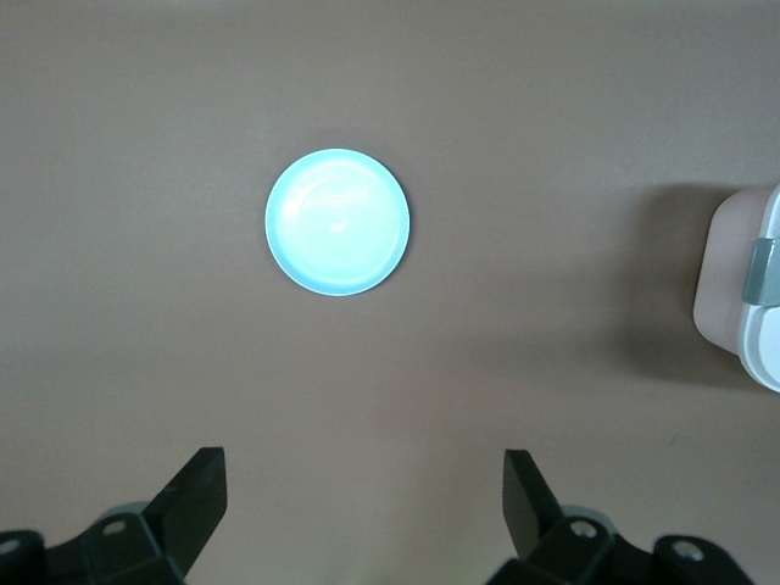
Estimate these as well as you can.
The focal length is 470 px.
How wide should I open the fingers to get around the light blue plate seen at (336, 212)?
7.2 in
